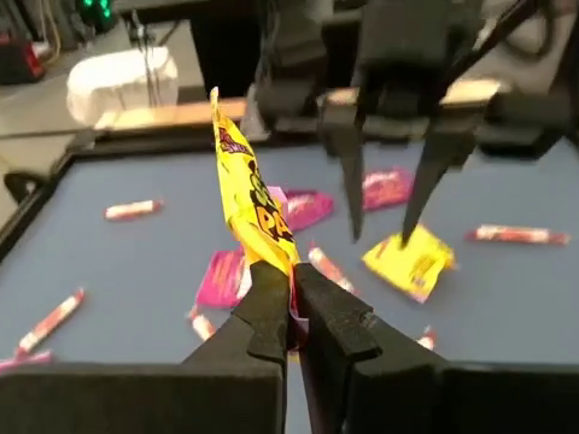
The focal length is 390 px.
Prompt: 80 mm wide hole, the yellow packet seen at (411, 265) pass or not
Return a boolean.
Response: true

